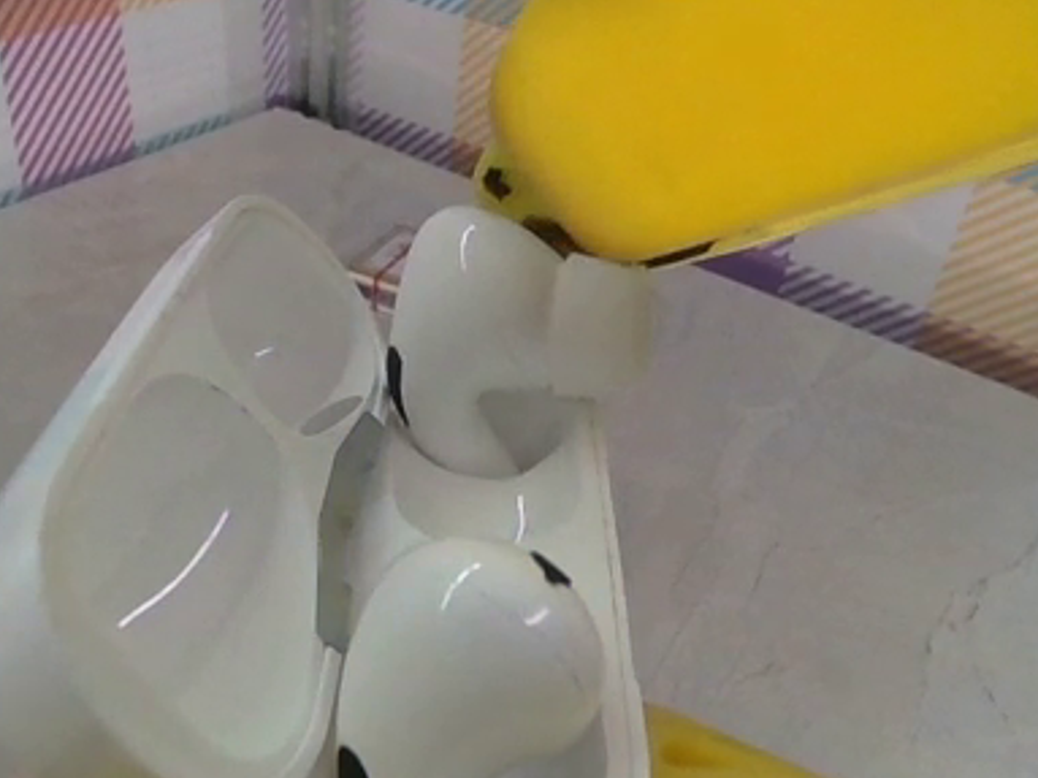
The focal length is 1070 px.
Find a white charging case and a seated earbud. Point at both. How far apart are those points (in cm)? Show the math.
White charging case: pixel (158, 608), depth ≈ 5.5 cm
Seated earbud: pixel (475, 657), depth ≈ 5.7 cm
Offset across the image ≈ 1.7 cm
Depth offset = 5.7 - 5.5 = 0.2 cm
Total distance = √(offset across the image² + depth offset²) = √(1.7² + 0.2²) = 1.7 cm
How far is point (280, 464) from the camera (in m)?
0.075
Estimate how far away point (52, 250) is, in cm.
57.4
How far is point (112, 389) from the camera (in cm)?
6.3
